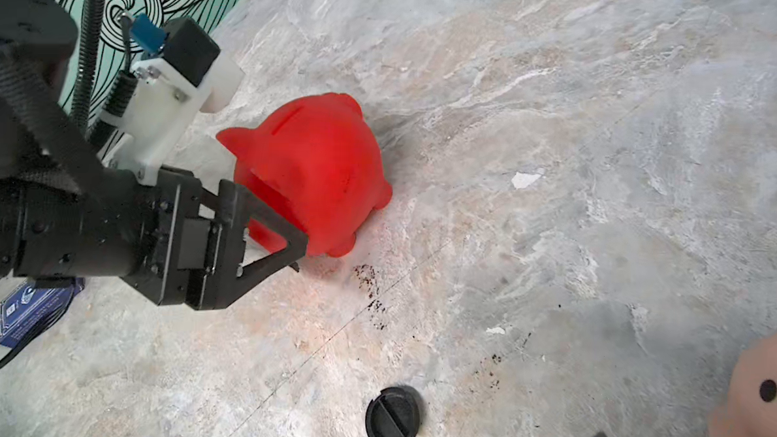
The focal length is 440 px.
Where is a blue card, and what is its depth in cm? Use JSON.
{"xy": [32, 307], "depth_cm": 45.7}
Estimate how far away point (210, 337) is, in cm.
36.7
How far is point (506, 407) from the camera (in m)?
0.261
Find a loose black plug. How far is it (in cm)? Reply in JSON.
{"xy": [395, 419], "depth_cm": 27.5}
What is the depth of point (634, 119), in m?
0.331
